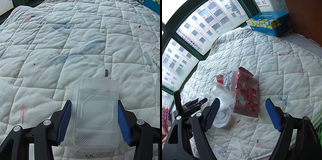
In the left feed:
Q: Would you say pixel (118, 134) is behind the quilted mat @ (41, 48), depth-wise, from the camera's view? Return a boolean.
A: False
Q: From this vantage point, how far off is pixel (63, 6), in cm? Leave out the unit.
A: 27.1
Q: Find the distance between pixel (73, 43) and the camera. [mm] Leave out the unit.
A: 190
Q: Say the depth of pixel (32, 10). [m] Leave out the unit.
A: 0.241
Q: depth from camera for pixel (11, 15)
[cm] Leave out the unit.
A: 24.2
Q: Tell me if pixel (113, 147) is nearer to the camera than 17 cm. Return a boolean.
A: True
